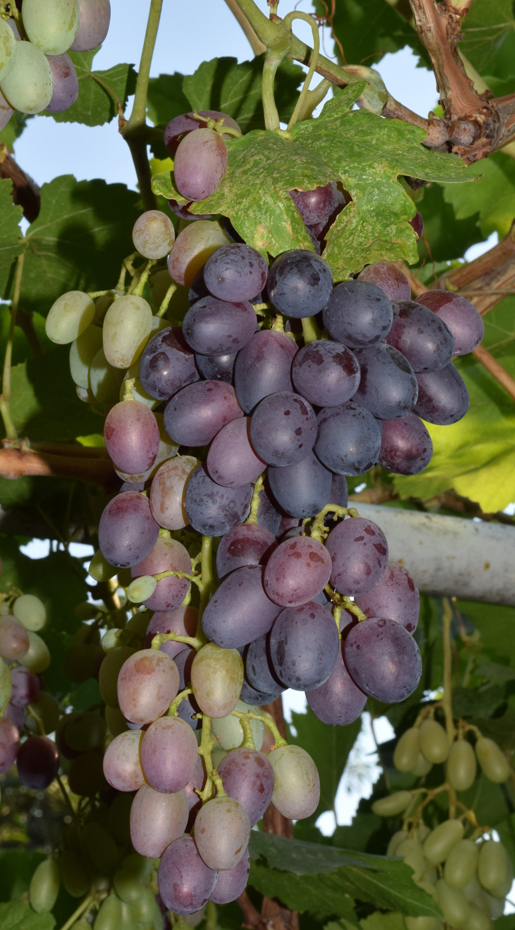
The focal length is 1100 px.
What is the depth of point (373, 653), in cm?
32.0
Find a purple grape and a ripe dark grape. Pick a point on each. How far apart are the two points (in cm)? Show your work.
Purple grape: at (239, 609), depth ≈ 31.7 cm
Ripe dark grape: at (383, 659), depth ≈ 31.8 cm
Difference across the image ≈ 4.4 cm
Depth difference = 31.8 - 31.7 = 0.1 cm
Total distance = √(difference across the image² + depth difference²) = √(4.4² + 0.1²) = 4.4 cm
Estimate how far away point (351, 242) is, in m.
0.35
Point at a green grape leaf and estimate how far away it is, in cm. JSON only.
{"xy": [320, 167], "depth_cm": 34.0}
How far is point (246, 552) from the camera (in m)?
0.33
